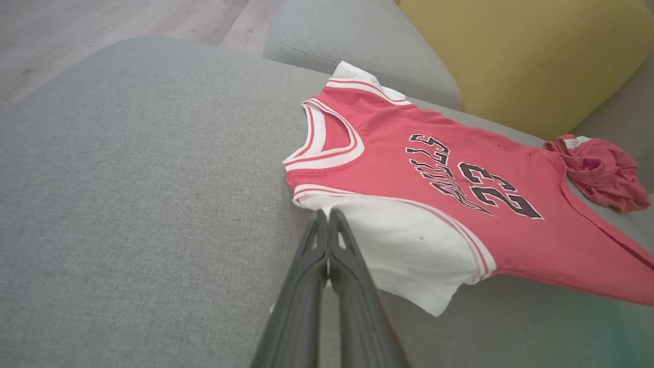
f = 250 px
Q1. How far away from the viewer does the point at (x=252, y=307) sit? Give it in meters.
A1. The depth is 0.185 m.

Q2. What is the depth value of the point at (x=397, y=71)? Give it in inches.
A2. Looks like 25.2 in.

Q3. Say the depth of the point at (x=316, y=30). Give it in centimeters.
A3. Its depth is about 62.5 cm.

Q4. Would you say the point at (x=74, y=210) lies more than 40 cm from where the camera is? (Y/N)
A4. N

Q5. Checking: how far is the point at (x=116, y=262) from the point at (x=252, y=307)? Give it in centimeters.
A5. 10.4 cm or so.

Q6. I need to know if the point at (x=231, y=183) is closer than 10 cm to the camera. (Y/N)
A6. N

